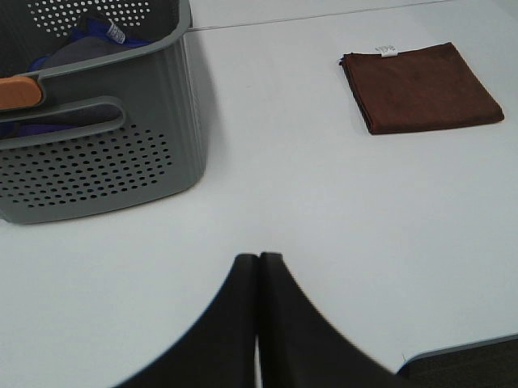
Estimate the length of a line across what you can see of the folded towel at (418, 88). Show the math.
Physical size ≈ 17.1 cm
Endpoints: (354, 95), (481, 82)
Apparent size = √((481 − 354)² + (95 − 82)²) = 128 px
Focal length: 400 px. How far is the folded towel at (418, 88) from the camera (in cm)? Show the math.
Distance = focal length × physical size ÷ apparent size = 400 × 17.1 ÷ 128 = 53.4 cm
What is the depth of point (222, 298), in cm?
9.0
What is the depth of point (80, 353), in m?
0.349
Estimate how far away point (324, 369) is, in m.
0.064
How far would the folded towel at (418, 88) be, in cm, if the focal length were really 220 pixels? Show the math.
Distance = focal length × physical size ÷ apparent size = 220 × 17.1 ÷ 128 = 29.4 cm
